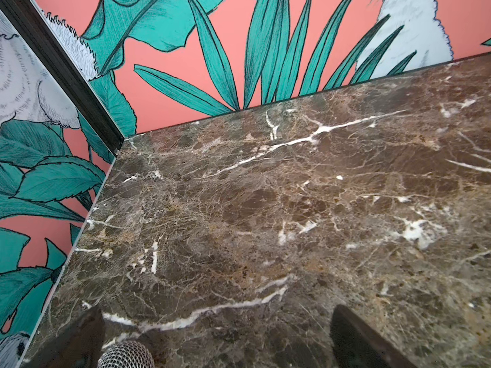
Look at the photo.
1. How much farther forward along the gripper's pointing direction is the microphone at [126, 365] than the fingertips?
Roughly 3.8 centimeters ahead of the tips.
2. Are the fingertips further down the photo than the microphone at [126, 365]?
No.
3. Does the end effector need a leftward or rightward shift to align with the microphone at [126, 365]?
Left, no doubt.
